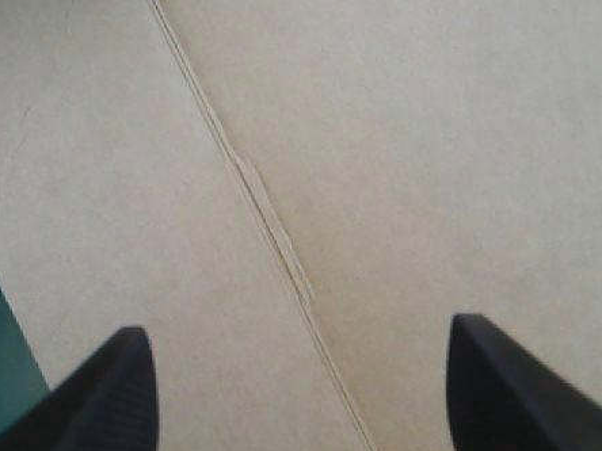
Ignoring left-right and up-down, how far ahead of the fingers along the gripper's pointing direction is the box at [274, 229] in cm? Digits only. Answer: 15.7
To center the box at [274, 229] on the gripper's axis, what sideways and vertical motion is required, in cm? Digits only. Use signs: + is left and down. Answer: 0.9, 4.2
